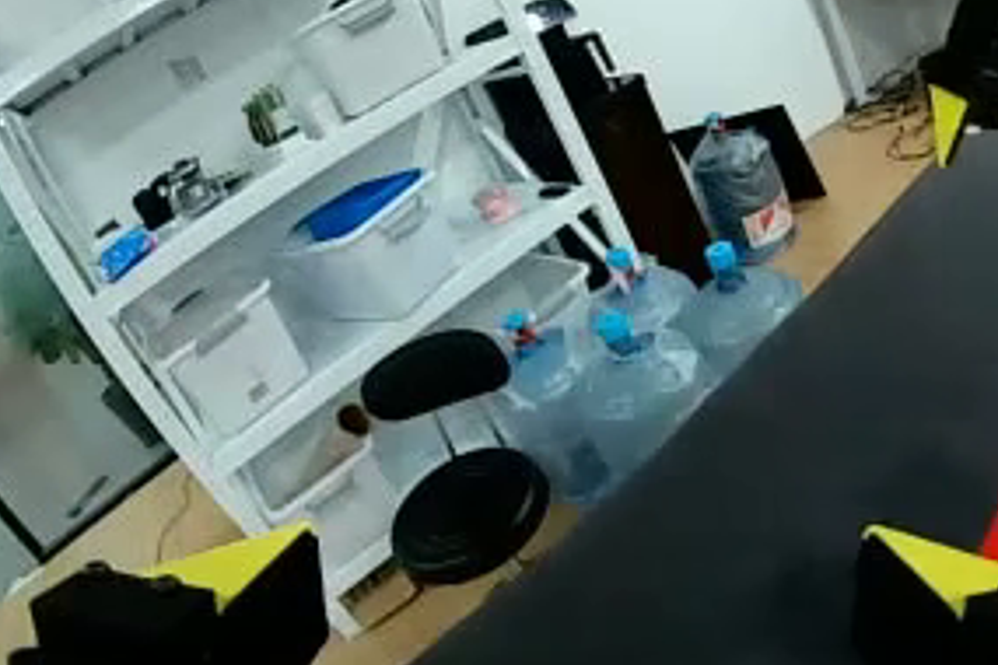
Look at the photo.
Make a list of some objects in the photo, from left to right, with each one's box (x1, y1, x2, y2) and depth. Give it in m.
- white metal shelf: [91, 42, 522, 318]; 1.299 m
- white plastic storage bin: [165, 280, 308, 434]; 1.379 m
- white metal shelf: [210, 189, 595, 472]; 1.502 m
- white plastic storage bin: [266, 434, 396, 592]; 1.539 m
- white plastic storage bin: [284, 172, 459, 322]; 1.498 m
- black office chair: [361, 329, 550, 584]; 1.263 m
- large blue water bottle: [497, 312, 609, 504]; 1.517 m
- large blue water bottle: [578, 312, 711, 483]; 1.375 m
- large blue water bottle: [676, 242, 802, 378]; 1.451 m
- yellow block: [928, 84, 970, 168]; 0.306 m

